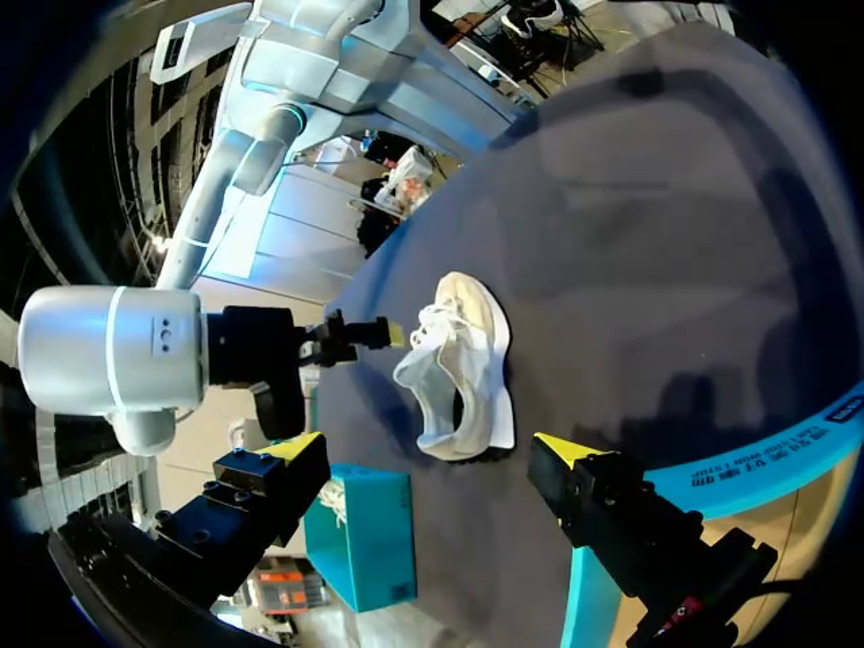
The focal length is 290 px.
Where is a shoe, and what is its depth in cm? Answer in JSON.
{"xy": [451, 365], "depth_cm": 33.9}
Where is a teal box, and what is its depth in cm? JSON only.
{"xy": [365, 556], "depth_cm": 39.0}
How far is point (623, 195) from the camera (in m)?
0.28
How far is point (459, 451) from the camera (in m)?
0.32
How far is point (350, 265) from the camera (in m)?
2.69
